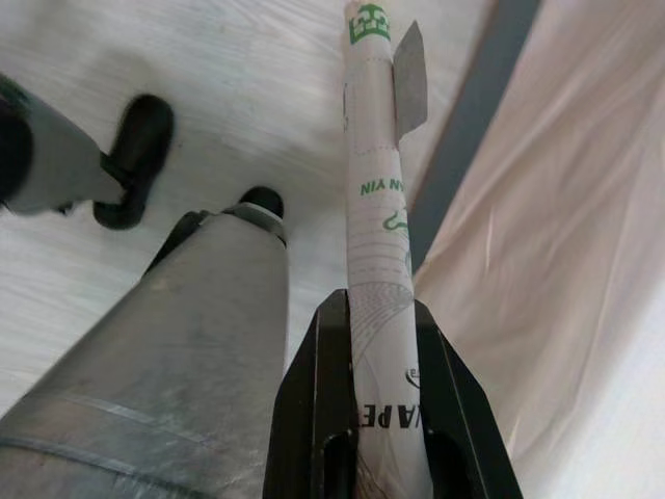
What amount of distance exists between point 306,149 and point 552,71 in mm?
307

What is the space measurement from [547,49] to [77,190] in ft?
1.71

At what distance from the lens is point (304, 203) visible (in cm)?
58.7

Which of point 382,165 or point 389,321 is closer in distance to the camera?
point 389,321

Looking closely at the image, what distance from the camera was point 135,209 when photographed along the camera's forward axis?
0.57m

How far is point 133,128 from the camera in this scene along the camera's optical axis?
1.764ft

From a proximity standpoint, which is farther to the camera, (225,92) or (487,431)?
(225,92)

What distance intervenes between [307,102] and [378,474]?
1.821 ft

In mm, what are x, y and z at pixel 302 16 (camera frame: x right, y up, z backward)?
(-41, 305, -557)

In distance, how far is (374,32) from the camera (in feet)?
0.40

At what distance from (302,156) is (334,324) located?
51.4cm

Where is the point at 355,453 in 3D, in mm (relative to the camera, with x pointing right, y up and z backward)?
(4, -33, -66)

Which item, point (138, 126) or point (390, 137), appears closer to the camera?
point (390, 137)

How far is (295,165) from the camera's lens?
0.58 meters

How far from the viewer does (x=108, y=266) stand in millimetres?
583

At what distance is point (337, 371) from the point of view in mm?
72

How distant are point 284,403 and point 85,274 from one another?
2.030 ft

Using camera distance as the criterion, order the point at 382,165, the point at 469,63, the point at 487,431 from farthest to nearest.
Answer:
the point at 469,63
the point at 382,165
the point at 487,431

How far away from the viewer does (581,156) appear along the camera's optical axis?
424 millimetres

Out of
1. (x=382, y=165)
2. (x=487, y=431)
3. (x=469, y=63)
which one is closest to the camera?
(x=487, y=431)

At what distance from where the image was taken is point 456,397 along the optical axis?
0.07 metres

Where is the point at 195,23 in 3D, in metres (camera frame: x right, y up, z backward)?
(-0.181, 0.291, -0.549)

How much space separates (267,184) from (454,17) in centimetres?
32.9
